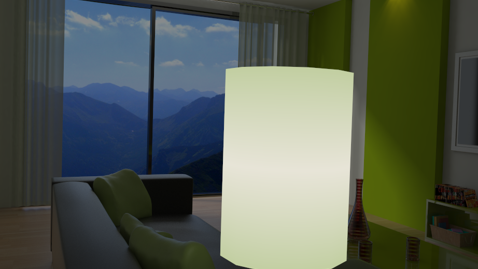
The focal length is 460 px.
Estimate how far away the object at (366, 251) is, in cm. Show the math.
Opposite edges: (366, 240), (366, 261)
Actual size ≈ 11.9 cm
Apparent size = 261 - 240 = 21 px
Distance from the camera = focal length * actual size / apparent size = 460 * 11.9 / 21 = 260.7 cm
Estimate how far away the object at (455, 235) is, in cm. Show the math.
Opposite edges: (430, 229), (474, 241)
Actual size ≈ 41.5 cm
Apparent size = sqrt((474 - 430)^2 + (241 - 229)^2) = 46 px
Distance from the camera = focal length * actual size / apparent size = 460 * 41.5 / 46 = 415.0 cm
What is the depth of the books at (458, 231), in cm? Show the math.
Opposite edges: (450, 228), (467, 233)
Actual size ≈ 16.2 cm
Apparent size = sqrt((467 - 450)^2 + (233 - 228)^2) = 18 px
Distance from the camera = focal length * actual size / apparent size = 460 * 16.2 / 18 = 414.0 cm
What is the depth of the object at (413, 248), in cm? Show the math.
Opposite edges: (413, 236), (412, 261)
Actual size ≈ 13.7 cm
Apparent size = sqrt((413 - 412)^2 + (261 - 236)^2) = 25 px
Distance from the camera = focal length * actual size / apparent size = 460 * 13.7 / 25 = 252.1 cm
